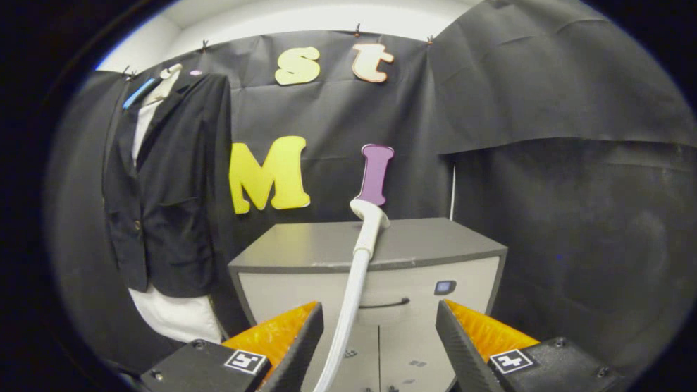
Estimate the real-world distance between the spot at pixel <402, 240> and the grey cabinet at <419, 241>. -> 3.4cm.
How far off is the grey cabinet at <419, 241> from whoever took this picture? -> 41.4cm.
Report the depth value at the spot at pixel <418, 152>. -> 87.7cm.
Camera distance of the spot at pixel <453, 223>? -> 54.1cm.
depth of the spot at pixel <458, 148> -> 70.7cm.
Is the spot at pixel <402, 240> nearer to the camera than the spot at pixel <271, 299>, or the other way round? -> The spot at pixel <271, 299>.
